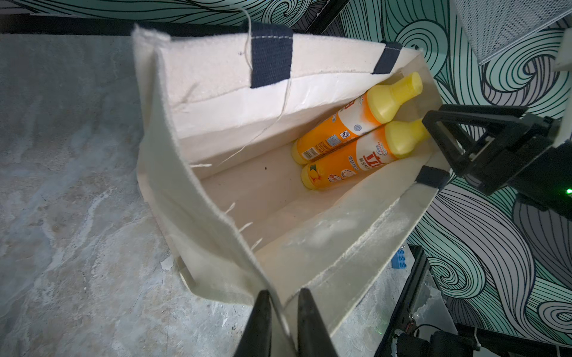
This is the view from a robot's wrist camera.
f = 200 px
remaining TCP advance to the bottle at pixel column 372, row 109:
8.9 in
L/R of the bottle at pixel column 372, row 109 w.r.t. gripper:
right
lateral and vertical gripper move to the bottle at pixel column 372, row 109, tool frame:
right: 4.9 in, up: 1.9 in
